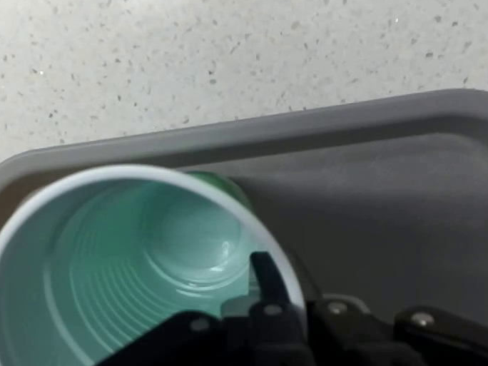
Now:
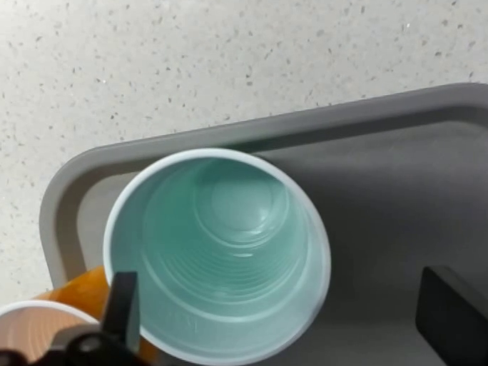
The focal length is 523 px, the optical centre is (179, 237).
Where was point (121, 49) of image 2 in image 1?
[62, 35]
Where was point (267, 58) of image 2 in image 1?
[234, 53]
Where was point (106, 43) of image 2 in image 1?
[44, 27]
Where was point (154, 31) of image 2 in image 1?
[101, 15]
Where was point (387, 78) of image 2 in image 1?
[371, 81]
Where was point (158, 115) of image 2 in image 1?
[105, 115]
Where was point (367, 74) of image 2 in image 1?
[348, 75]
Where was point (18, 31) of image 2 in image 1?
out of view
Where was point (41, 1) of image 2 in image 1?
out of view
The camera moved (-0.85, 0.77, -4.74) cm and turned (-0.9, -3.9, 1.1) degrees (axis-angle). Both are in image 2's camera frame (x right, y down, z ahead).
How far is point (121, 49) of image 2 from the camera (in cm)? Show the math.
In image 1: (62, 35)
Lens distortion: small
Corrected for the turn = (62, 35) rotated by (0.9, 3.9, -1.1) degrees = (94, 30)
Parallax in x = 94 − 121 = -27 px
Pixels from centre = 94 − 179 = -85 px
Depth = (focal length × move right − pixels from centre × move ahead) / parallax = (523 × (-0.85) − (-85) × (-4.74)) / (-27) = (-444.55 − 402.9) / (-27) = -847.45 / (-27) = 31.4 cm
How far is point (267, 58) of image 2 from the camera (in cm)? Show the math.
In image 1: (234, 53)
Lens distortion: small
Corrected for the turn = (234, 53) rotated by (0.9, 3.9, -1.1) degrees = (267, 41)
Parallax in y = 41 − 58 = -17 px
Pixels from centre = 41 − 237 = -196 px
Depth = (focal length × move down − pixels from centre × move ahead) / parallax = (523 × 0.77 − (-196) × (-4.74)) / (-17) = (402.71 − 929.04) / (-17) = -526.33 / (-17) = 31.0 cm
